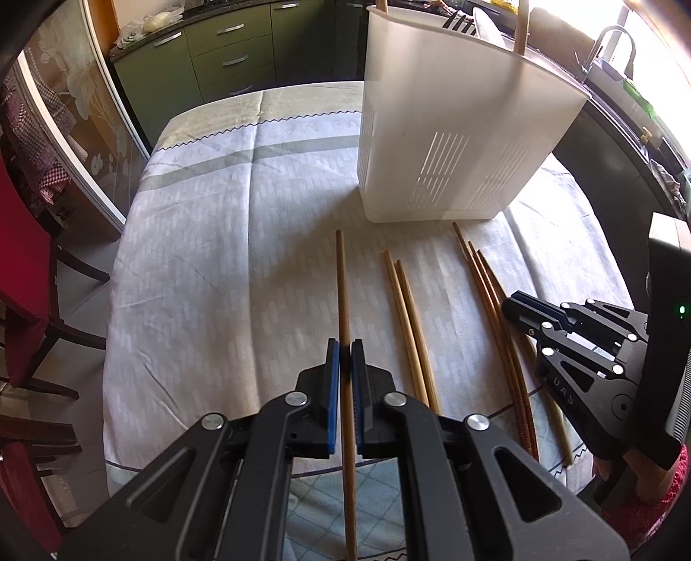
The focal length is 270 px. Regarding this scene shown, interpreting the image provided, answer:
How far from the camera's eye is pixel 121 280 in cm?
17.9

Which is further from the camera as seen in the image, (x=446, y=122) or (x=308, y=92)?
(x=308, y=92)

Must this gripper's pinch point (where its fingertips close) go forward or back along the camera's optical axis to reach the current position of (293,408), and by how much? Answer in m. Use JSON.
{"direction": "back", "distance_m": 0.056}

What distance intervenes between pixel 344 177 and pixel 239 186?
0.321 ft

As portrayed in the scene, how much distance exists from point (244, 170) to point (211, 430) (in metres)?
0.23

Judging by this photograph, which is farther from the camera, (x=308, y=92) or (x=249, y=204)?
(x=308, y=92)

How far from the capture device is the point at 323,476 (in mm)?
137

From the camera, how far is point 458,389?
162mm

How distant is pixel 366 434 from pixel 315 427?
0.62 inches

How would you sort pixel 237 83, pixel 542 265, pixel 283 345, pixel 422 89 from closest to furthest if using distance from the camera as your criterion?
1. pixel 422 89
2. pixel 283 345
3. pixel 542 265
4. pixel 237 83

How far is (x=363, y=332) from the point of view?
17.6 centimetres

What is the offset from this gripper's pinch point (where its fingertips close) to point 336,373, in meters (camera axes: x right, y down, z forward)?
(-0.002, -0.001, -0.036)

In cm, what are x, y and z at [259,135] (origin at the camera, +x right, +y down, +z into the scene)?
(-9.3, -16.4, 25.3)

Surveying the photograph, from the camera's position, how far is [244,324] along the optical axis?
174mm

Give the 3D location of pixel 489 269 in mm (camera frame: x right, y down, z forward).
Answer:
(122, -11, 199)

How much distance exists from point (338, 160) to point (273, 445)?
24.2 centimetres

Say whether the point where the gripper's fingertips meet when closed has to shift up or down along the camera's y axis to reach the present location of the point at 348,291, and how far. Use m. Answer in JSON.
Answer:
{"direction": "up", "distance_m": 0.029}

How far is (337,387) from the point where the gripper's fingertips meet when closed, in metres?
0.04

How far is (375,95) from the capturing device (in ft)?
0.37

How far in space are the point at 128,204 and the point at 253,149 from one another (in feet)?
2.81

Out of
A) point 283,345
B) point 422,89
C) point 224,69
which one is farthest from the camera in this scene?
point 224,69

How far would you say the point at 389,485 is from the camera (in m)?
0.14

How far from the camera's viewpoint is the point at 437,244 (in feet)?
0.67

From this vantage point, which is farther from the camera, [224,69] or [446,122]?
[224,69]

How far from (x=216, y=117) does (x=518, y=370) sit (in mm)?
430

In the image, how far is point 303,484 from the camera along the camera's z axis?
133 mm

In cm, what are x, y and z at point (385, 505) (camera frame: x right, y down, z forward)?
(2.8, 14.7, 12.9)
